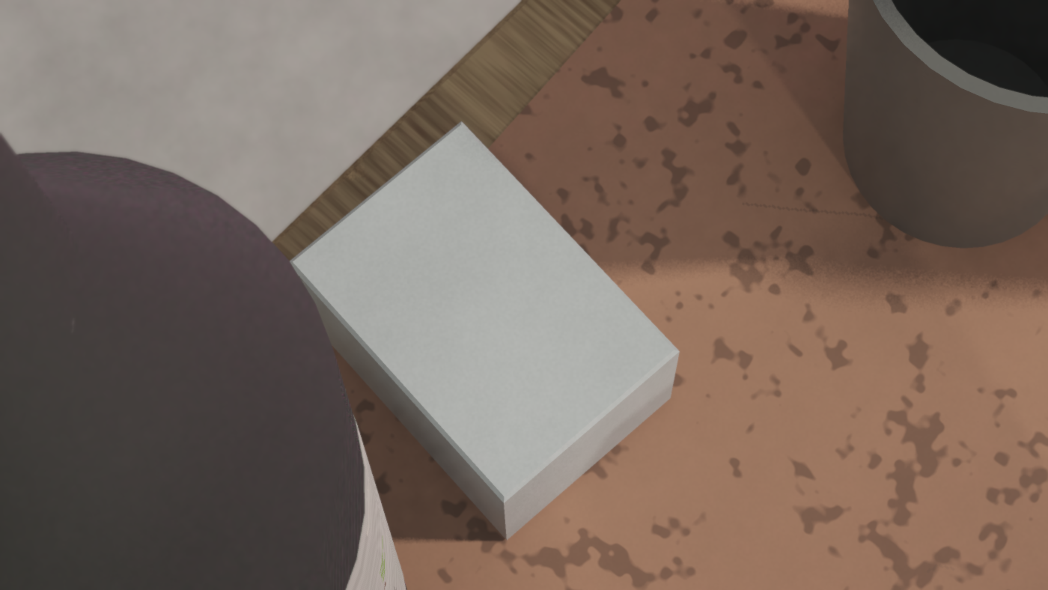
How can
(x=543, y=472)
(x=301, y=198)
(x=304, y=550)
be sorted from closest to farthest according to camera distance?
(x=304, y=550), (x=543, y=472), (x=301, y=198)

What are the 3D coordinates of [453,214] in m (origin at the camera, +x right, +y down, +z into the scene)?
(-0.014, -0.016, 0.450)

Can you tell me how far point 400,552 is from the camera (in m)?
0.465

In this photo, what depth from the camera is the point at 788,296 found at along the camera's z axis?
0.481 m

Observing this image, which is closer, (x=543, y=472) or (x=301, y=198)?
(x=543, y=472)

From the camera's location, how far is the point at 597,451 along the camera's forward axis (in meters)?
0.460

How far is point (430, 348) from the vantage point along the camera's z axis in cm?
44.1

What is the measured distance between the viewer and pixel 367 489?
1.052 feet

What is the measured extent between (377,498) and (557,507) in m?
0.121

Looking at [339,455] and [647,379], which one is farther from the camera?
[647,379]

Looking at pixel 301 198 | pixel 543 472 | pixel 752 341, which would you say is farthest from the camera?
pixel 301 198

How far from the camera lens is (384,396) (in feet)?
1.529

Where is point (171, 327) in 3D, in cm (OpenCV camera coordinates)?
(-3.9, 0.4, 24.7)

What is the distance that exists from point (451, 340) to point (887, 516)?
3.94 inches

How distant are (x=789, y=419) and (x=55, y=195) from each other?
258 mm

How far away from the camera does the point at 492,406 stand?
1.434 ft

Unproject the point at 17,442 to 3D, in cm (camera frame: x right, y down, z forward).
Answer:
(-5.2, 1.5, 23.0)

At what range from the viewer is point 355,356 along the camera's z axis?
46.0 centimetres

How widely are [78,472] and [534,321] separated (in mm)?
211

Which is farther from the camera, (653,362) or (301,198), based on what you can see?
(301,198)

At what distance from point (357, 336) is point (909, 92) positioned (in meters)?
0.117

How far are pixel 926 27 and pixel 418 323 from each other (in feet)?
0.440

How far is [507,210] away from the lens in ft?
1.477
